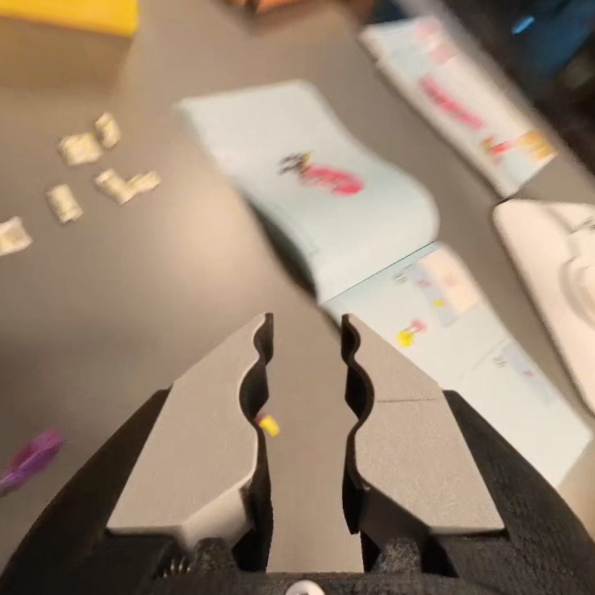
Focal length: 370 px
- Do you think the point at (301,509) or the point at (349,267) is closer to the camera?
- the point at (301,509)
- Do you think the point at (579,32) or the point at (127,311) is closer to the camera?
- the point at (127,311)
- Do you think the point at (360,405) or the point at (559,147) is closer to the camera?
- the point at (360,405)
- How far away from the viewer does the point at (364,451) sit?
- about 73 millimeters
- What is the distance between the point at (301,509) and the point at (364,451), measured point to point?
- about 134 millimeters
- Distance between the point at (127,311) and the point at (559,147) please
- about 527 millimeters
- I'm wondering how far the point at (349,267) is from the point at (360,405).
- about 168 millimeters
